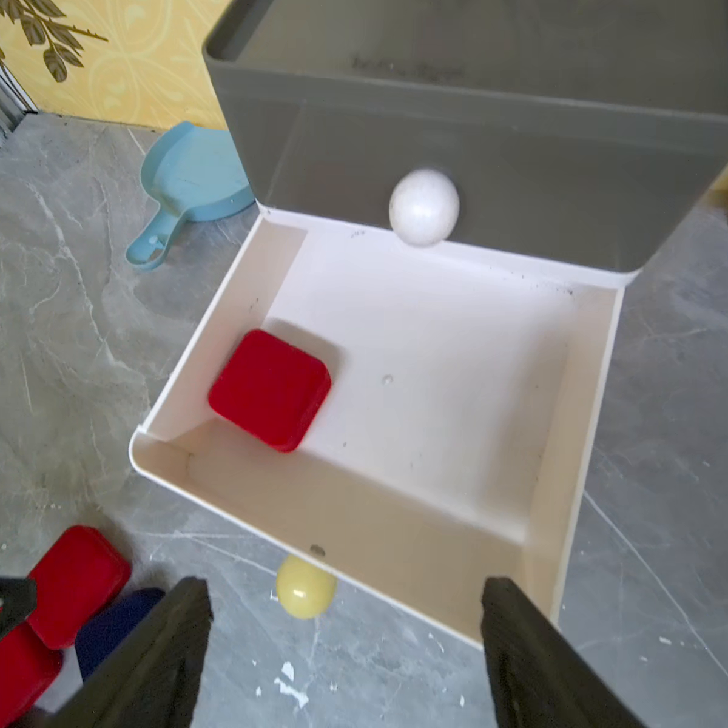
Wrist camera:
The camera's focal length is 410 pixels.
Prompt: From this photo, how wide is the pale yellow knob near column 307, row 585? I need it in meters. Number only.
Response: 0.027

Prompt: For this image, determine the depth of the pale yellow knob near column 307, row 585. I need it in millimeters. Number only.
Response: 188

